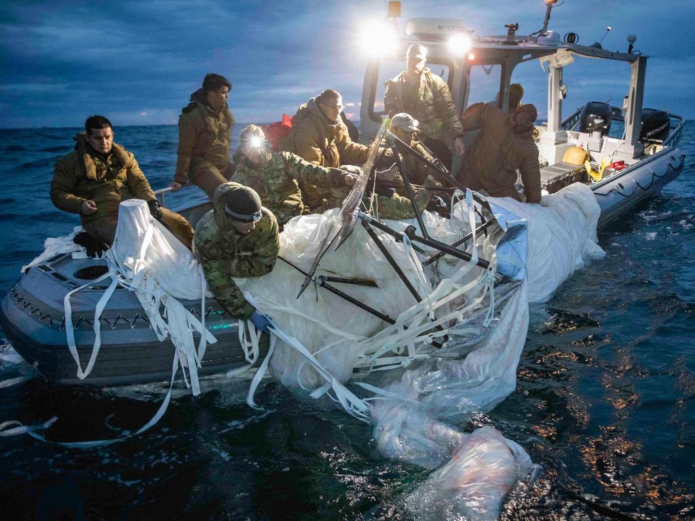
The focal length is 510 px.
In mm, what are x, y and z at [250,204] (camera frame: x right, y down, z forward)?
(-663, -384, 3480)

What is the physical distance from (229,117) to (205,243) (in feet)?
8.45

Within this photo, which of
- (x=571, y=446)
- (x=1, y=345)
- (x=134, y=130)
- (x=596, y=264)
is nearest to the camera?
(x=571, y=446)

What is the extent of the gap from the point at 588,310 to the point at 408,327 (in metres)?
3.09

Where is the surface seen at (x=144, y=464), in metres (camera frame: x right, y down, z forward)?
(-1.45, 1.46, 3.63)

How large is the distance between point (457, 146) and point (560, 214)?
1.65 m

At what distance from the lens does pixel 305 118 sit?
16.8ft

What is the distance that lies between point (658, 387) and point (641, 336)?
1.01m

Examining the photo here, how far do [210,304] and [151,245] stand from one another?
673 millimetres

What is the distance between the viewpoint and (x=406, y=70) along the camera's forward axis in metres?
6.20

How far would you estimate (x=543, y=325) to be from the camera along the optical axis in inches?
221

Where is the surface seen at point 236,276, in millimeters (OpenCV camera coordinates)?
(-881, 127, 4031)

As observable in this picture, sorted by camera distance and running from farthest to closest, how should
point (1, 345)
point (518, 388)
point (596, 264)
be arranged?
1. point (596, 264)
2. point (1, 345)
3. point (518, 388)

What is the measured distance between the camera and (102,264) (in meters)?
4.49

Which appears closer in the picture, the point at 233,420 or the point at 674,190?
the point at 233,420

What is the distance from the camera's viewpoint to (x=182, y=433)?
13.0 ft

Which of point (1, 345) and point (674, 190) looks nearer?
point (1, 345)

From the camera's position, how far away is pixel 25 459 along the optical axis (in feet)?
12.2

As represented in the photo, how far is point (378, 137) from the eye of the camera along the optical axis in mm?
4156

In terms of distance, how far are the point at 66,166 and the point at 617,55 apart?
9297 millimetres

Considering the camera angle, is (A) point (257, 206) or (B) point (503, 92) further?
(B) point (503, 92)

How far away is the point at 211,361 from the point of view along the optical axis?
419cm

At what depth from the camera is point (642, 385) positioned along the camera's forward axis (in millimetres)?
4488
